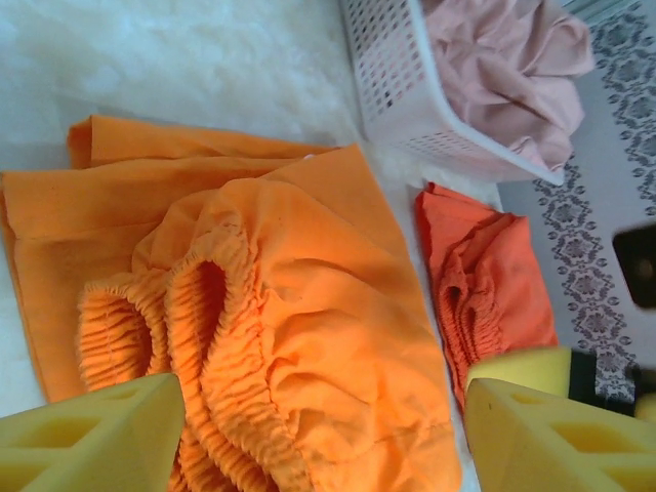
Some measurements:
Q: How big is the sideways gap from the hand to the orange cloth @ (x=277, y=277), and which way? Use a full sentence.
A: Centering the tool tip on the orange cloth @ (x=277, y=277) calls for a sideways translation of 1.0 in left.
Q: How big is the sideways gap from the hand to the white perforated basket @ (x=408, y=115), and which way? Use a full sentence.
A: Centering the tool tip on the white perforated basket @ (x=408, y=115) calls for a sideways translation of 3.0 in right.
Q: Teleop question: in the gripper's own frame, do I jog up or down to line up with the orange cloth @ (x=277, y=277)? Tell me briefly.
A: The gripper should go down.
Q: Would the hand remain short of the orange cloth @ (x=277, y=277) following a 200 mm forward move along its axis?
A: No
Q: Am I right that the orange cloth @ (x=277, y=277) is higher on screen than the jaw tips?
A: Yes.
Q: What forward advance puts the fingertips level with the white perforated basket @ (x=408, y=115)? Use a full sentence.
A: The gripper's remaining advance to be level with the white perforated basket @ (x=408, y=115) is 12.1 in.
